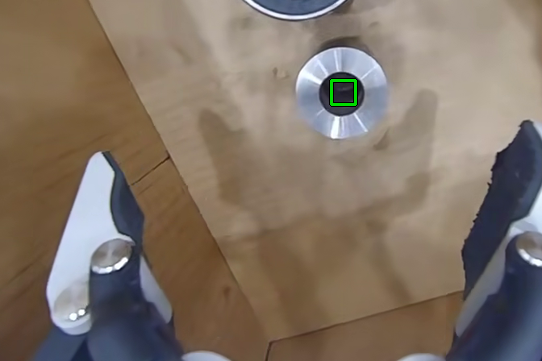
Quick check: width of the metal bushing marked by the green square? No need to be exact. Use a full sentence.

The metal bushing marked by the green square has a width of 36 mm.

